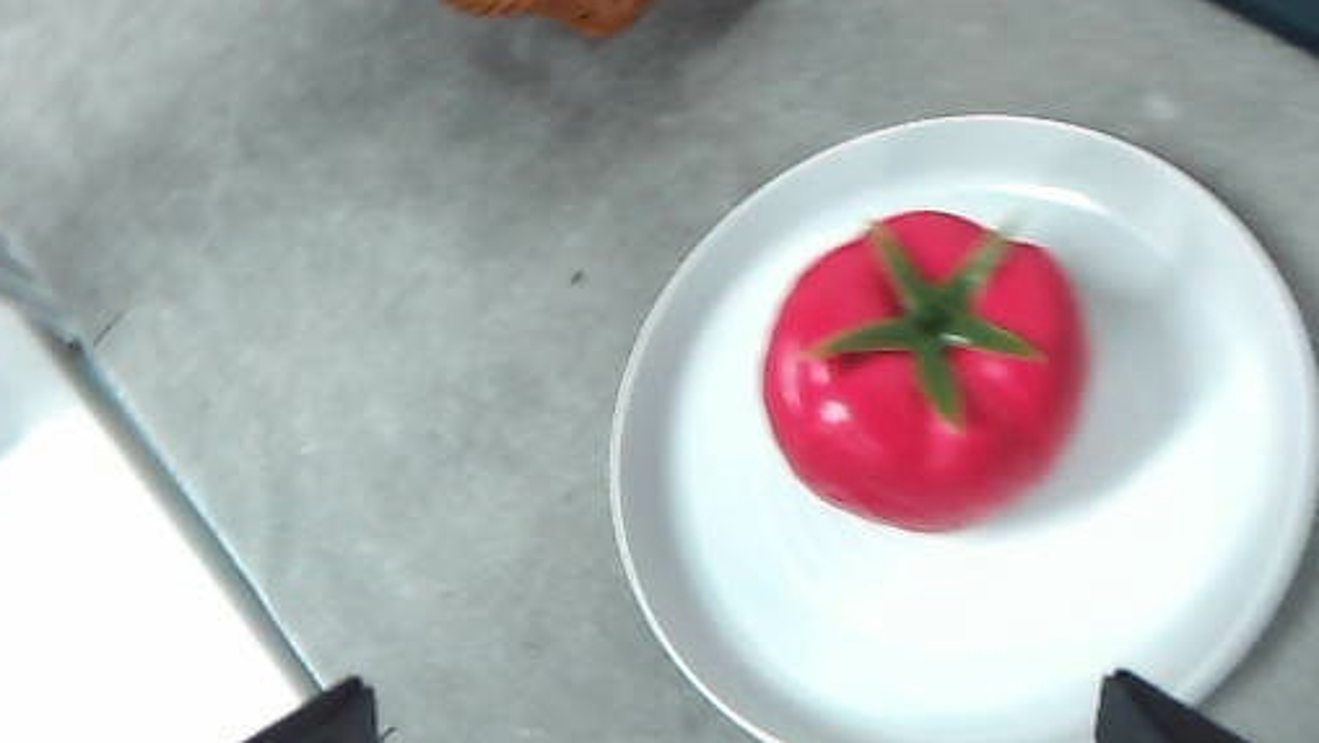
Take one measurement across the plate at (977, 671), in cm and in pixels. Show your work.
Physical size ≈ 18.4 cm
Opposite edges: (656, 632), (1275, 272)
Size in pixels = √((1275 - 656)² + (632 - 272)²) = 716 px
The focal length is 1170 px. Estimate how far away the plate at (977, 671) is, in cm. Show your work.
Depth = focal length × physical size / size in pixels = 1170 × 18.4 / 716 = 30.1 cm
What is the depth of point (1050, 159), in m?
0.327
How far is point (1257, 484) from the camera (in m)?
0.285
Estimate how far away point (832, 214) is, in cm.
35.3
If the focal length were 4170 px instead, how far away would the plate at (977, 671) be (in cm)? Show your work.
Depth = focal length × physical size / size in pixels = 4170 × 18.4 / 716 = 107.2 cm
